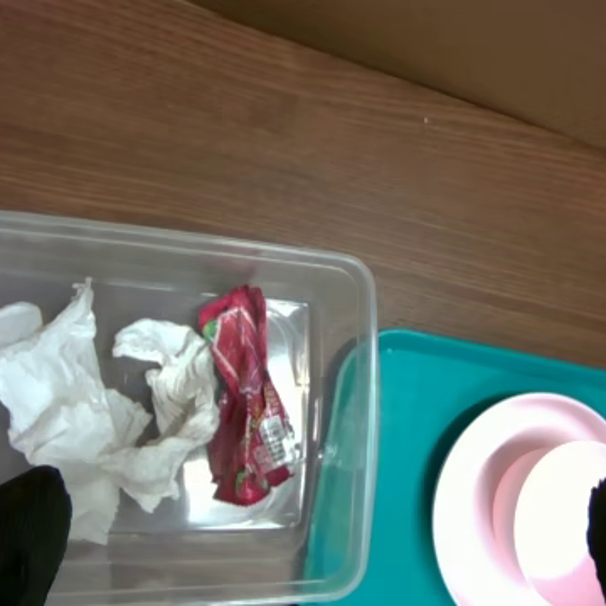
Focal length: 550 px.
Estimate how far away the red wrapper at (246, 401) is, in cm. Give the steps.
Actual size ≈ 13.5 cm
Endpoints: (236, 287), (256, 502)
Size in the image = √((256 - 236)² + (502 - 287)²) = 216 px
Depth = focal length × actual size / size in the image = 550 × 13.5 / 216 = 34.4 cm
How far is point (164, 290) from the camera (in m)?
0.37
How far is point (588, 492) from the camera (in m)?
0.39
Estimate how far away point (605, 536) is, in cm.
9.1
